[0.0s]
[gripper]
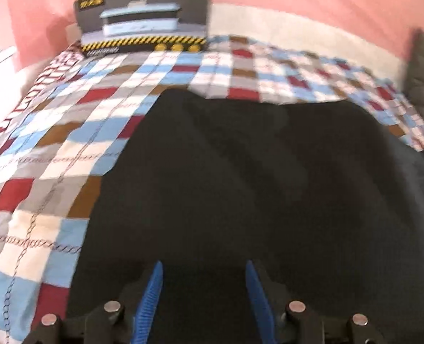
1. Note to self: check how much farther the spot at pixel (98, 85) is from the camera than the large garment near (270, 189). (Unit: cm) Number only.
28.0
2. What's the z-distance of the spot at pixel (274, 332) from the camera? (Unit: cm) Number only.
5.7
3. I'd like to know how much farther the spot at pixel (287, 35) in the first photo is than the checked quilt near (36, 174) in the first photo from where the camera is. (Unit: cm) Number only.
49.4
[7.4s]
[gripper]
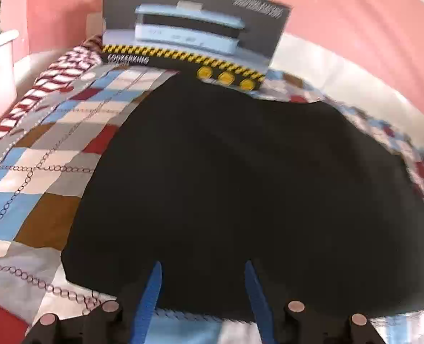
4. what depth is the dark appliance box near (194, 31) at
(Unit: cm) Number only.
43.1
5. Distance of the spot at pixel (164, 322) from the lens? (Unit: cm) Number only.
14.2
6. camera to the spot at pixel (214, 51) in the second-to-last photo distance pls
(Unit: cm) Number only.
63.6
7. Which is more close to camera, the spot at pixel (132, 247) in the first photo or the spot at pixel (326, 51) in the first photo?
spot at pixel (132, 247) in the first photo
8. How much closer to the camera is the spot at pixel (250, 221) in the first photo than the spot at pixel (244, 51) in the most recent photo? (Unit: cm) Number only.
30.2
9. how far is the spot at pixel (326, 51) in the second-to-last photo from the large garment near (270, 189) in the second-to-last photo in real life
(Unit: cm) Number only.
92.4
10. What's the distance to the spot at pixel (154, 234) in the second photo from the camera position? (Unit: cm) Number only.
14.4
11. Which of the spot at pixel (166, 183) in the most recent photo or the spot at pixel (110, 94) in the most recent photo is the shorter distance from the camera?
spot at pixel (166, 183) in the most recent photo
